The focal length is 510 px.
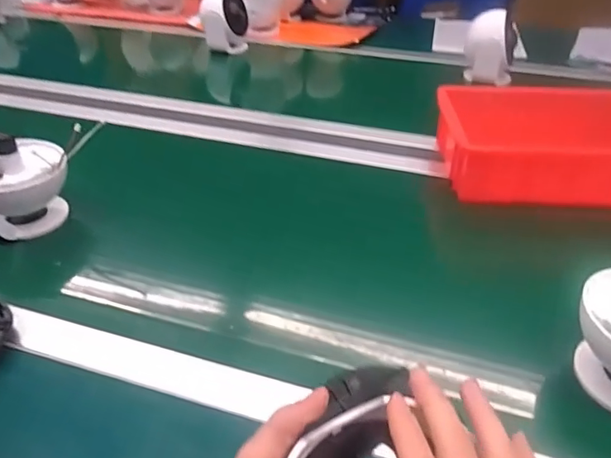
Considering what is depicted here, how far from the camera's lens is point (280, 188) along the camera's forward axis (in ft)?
2.50

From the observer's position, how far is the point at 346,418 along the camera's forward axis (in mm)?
270

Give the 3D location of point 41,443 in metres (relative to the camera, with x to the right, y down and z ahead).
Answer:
(-0.205, 0.167, 0.402)

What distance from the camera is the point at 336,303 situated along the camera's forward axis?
79.2 cm

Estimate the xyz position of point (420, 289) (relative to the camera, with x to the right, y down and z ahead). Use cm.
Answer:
(17.7, 9.4, 79.0)

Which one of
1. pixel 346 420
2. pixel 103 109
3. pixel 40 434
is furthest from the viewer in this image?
pixel 103 109

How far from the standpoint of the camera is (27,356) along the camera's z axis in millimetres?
446

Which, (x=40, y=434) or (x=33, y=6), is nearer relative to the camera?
(x=40, y=434)

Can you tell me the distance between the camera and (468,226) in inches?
30.15

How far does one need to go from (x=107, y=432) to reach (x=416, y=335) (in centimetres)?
50.8

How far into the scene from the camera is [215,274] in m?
0.75

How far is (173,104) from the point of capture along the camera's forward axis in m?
1.22

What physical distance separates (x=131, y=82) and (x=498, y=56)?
1110 millimetres

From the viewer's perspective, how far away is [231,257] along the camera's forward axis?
0.76m

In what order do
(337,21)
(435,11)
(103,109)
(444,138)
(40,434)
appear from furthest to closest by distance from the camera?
(435,11) > (337,21) > (103,109) > (444,138) > (40,434)

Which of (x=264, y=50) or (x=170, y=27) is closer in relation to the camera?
(x=264, y=50)

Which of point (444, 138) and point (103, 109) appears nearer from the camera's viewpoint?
point (444, 138)

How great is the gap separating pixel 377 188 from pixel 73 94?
69.4cm

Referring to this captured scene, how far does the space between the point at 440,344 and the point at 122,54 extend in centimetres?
130.2

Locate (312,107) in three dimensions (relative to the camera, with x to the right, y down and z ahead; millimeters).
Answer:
(23, -367, 1550)

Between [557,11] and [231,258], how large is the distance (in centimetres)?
200.8

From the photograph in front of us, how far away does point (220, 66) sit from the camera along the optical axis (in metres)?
1.17

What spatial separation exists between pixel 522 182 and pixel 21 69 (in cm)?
134.1
